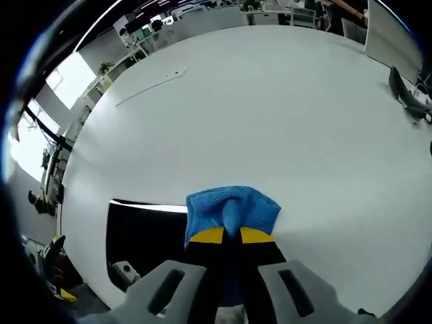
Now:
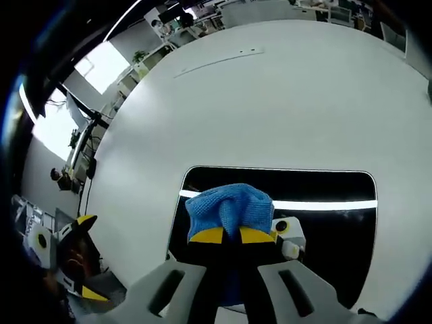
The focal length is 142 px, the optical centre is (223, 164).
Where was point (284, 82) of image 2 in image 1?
[184, 110]
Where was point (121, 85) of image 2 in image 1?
[88, 99]
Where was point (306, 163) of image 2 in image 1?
[175, 195]
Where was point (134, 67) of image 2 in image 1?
[100, 80]
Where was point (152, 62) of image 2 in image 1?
[116, 74]
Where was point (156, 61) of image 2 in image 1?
[119, 74]
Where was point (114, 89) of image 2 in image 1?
[81, 103]
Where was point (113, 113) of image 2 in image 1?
[80, 128]
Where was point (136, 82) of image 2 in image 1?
[101, 95]
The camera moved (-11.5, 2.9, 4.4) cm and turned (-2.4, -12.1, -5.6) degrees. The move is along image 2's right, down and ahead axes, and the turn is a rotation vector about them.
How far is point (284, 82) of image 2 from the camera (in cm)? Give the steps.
In image 1: (184, 110)
Lens distortion: too large to triangulate
Depth ≈ 19.7 cm
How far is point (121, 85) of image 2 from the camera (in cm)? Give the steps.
In image 1: (88, 99)
Lens distortion: too large to triangulate
Depth ≈ 319.9 cm
